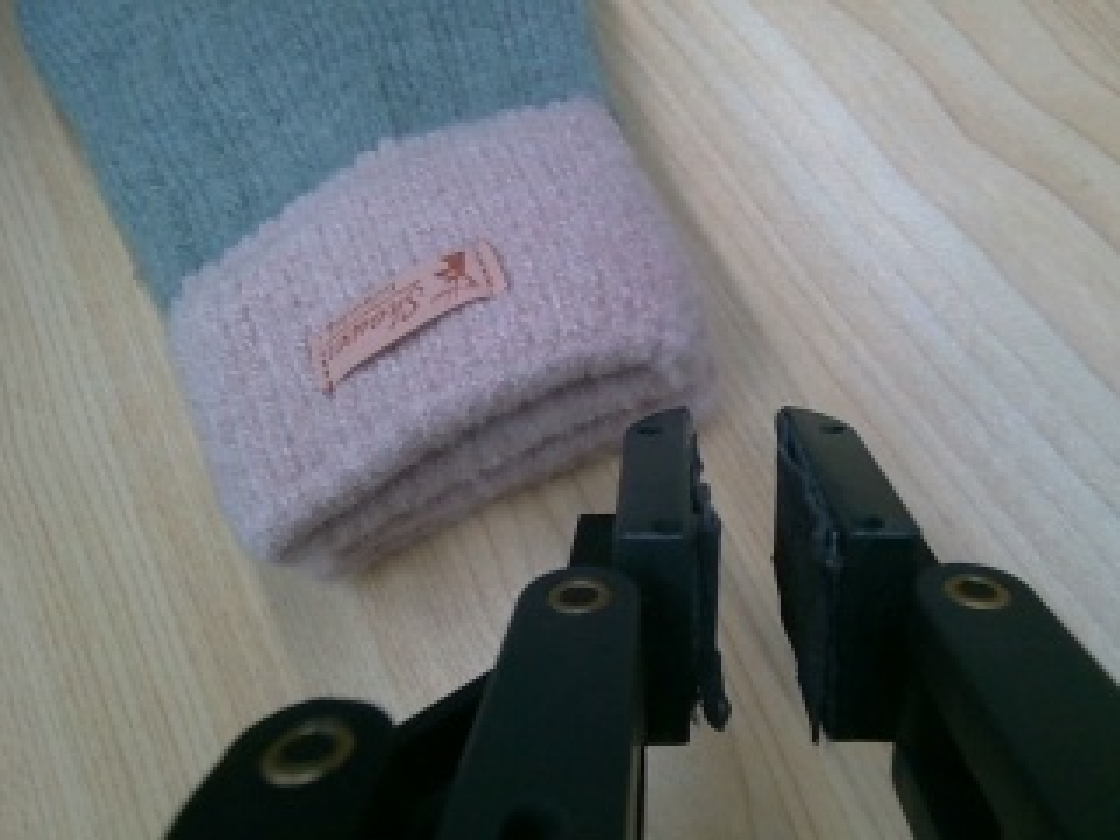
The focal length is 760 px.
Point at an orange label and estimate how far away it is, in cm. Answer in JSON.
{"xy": [407, 313], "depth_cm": 11.2}
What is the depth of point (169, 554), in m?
0.141
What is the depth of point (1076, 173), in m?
0.143
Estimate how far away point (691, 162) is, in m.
0.151
